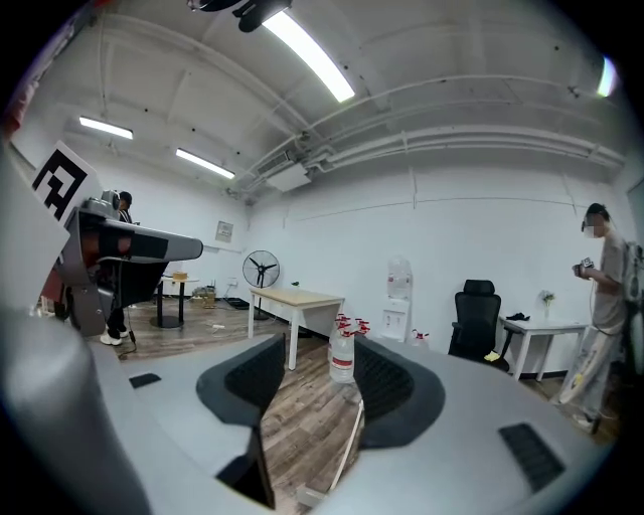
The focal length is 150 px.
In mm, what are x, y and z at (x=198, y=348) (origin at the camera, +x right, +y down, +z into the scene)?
(-1412, 1006, 1337)

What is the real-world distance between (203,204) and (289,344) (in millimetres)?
3904

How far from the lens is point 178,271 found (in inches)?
71.34

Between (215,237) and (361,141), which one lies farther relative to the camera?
(215,237)

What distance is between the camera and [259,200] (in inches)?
163.15

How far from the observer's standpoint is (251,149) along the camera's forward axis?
247.5 centimetres

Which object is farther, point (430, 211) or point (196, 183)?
point (196, 183)

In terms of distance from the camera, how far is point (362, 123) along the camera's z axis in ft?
5.383

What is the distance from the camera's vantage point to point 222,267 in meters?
3.764

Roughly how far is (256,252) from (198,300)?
1.994 metres

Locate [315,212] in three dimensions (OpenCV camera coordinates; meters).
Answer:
(-0.100, -0.910, 2.745)

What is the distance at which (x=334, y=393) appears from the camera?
107.1 cm

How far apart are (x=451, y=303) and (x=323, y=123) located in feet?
10.165

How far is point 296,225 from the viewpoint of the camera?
118.00 inches

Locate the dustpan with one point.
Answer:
(348, 449)

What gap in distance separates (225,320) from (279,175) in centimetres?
285.3

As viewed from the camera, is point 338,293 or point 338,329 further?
point 338,293

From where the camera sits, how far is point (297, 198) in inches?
123.53
